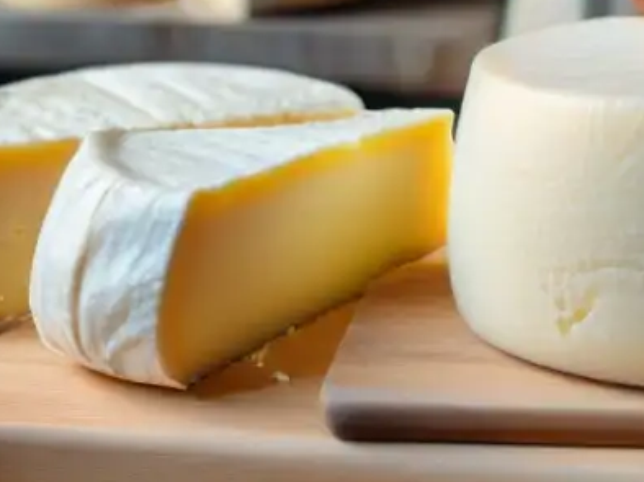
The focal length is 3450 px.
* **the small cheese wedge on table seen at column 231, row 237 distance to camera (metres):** 1.5
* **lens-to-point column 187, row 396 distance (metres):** 1.4
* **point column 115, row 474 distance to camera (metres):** 1.4
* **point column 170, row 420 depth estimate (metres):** 1.4
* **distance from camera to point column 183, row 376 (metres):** 1.4
